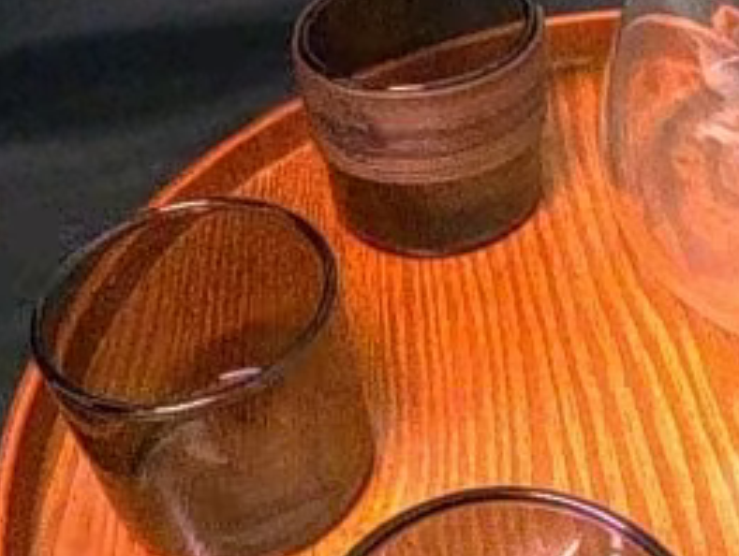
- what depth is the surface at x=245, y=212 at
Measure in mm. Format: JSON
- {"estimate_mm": 260}
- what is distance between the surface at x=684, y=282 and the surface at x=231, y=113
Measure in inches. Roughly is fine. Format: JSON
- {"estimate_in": 8}
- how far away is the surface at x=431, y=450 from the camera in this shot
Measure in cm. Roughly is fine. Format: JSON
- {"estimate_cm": 27}
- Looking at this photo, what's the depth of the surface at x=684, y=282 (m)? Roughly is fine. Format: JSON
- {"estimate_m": 0.27}
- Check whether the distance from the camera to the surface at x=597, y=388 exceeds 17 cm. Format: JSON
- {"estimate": true}
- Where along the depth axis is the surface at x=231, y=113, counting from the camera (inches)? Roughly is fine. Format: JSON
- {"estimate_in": 16}
